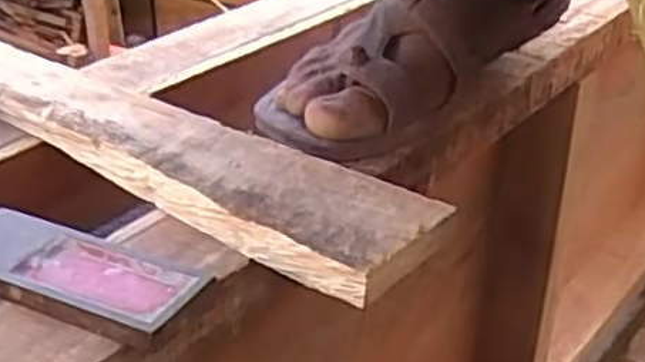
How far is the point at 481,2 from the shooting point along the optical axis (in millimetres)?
498

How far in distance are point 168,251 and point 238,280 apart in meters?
0.04

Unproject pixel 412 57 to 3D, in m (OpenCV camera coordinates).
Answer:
(0.049, -0.067, 0.476)

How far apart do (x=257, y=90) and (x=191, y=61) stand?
54 millimetres

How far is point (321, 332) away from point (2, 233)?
0.26m

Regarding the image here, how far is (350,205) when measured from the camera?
0.39m

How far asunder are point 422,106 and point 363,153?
0.05 meters

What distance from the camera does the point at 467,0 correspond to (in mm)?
496

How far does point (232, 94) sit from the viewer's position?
59.5 cm

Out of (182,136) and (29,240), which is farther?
(182,136)

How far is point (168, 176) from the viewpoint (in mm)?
411

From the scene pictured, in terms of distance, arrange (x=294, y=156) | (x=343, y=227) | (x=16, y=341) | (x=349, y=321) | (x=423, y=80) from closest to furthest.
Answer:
(x=16, y=341) < (x=343, y=227) < (x=294, y=156) < (x=423, y=80) < (x=349, y=321)

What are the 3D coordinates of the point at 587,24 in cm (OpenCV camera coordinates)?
(19.4, -11.4, 63.6)

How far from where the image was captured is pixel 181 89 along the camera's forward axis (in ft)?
1.83

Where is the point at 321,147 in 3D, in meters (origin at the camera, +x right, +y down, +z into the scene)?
(-0.001, -0.017, 0.452)

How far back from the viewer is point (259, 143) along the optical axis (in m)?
0.44

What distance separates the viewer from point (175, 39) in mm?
610

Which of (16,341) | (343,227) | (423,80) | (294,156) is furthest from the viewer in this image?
(423,80)

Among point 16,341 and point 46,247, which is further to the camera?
point 46,247

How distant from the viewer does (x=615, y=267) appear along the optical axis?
3.253 ft

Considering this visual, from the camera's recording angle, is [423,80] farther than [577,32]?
No

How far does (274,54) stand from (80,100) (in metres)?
0.17

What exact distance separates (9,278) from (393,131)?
206 mm
